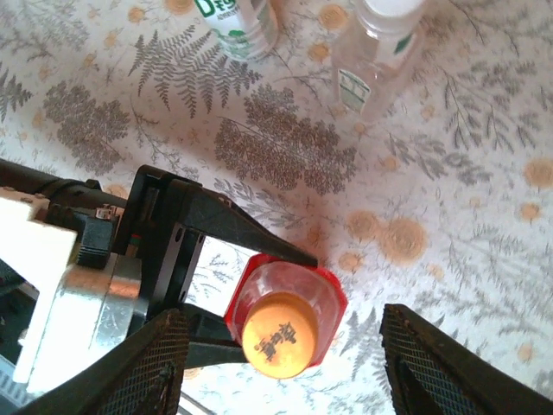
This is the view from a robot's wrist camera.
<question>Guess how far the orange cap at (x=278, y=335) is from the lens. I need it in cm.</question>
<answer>12.8</answer>
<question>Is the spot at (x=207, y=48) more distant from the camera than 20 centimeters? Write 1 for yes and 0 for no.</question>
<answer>1</answer>
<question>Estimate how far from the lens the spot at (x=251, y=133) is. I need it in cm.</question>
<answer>36.3</answer>
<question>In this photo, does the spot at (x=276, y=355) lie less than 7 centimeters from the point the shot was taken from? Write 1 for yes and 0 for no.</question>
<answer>0</answer>
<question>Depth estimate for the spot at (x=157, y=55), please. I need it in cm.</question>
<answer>38.4</answer>
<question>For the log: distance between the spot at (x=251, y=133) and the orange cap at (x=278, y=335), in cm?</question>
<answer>27.1</answer>
